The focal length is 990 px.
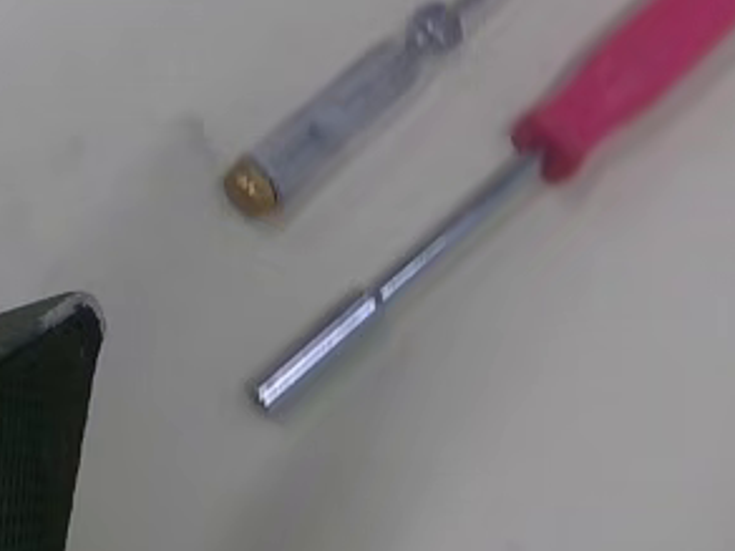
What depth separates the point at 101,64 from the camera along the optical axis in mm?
222

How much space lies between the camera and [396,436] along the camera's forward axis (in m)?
0.214

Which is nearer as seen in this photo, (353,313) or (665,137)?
(353,313)

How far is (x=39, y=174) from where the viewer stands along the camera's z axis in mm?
213

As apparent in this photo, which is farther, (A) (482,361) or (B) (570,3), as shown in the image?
(B) (570,3)

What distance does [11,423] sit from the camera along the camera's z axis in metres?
0.076

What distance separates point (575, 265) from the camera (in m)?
0.233

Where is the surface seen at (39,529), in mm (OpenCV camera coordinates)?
(-28, 21, 82)

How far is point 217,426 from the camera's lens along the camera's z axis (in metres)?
0.207

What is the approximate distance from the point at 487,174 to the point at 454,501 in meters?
0.077

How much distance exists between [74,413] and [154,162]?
133mm

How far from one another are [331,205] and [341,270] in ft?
0.052

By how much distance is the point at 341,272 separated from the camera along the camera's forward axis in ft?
0.725

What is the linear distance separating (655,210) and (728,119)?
0.035m

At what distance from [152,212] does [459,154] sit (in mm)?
73

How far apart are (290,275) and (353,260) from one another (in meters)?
0.015

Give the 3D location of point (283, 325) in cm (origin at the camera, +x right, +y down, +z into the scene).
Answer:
(-1.9, 1.1, 21.5)

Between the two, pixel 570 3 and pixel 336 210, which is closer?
pixel 336 210

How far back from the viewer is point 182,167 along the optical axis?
220mm

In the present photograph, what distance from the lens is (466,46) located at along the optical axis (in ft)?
0.797

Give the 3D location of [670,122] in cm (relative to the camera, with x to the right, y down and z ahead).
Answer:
(7.7, -3.9, 24.9)
